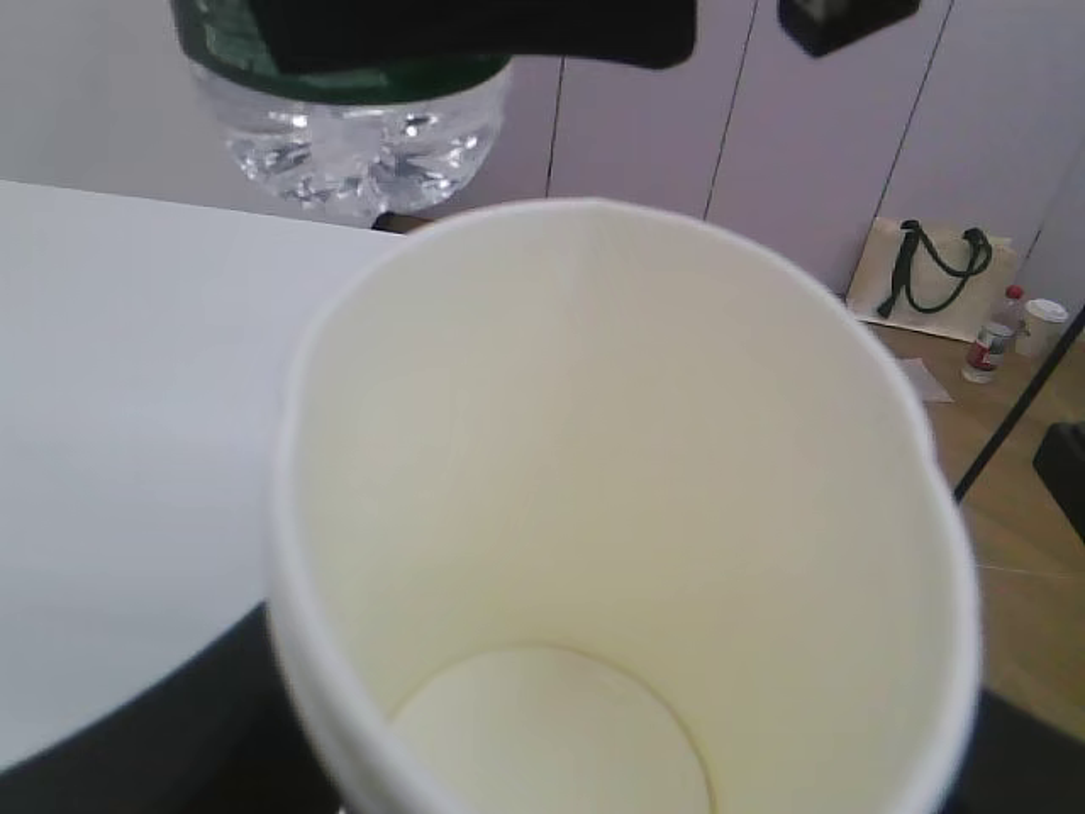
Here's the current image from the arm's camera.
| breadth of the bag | 0.37 meters |
